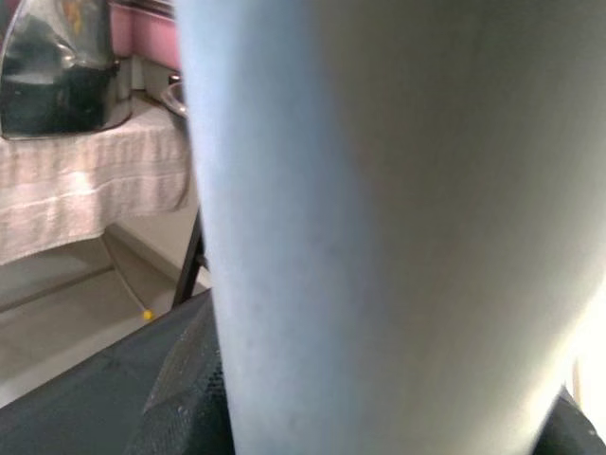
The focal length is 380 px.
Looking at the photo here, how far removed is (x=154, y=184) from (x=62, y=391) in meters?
0.568

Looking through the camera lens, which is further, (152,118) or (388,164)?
(152,118)

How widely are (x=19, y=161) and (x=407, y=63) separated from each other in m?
0.669

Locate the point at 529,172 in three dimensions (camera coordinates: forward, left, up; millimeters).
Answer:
(43, -25, 6)

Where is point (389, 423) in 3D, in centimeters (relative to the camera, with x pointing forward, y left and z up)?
(5.8, -1.3, -3.0)

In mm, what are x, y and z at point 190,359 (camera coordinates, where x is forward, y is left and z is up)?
(66, 20, -24)

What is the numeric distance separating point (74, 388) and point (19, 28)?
0.496 m

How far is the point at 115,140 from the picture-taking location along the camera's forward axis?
656mm

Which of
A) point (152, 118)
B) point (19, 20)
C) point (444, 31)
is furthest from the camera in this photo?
point (152, 118)

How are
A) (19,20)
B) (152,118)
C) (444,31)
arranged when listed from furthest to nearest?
(152,118) > (19,20) > (444,31)

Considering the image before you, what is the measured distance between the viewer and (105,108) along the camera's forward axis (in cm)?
64.8

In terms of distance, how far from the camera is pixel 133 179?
2.356 ft

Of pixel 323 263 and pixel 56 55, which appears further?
pixel 56 55

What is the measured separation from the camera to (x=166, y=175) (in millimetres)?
773

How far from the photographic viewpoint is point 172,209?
82.8 centimetres

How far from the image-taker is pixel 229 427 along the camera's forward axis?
0.068 metres

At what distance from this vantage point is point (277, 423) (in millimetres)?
62

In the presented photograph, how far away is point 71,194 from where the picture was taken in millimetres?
633

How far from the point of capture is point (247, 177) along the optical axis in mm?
48

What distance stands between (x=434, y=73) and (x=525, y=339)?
3.9 centimetres

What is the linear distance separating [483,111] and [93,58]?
2.319 feet

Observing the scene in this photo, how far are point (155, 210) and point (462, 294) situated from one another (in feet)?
2.679
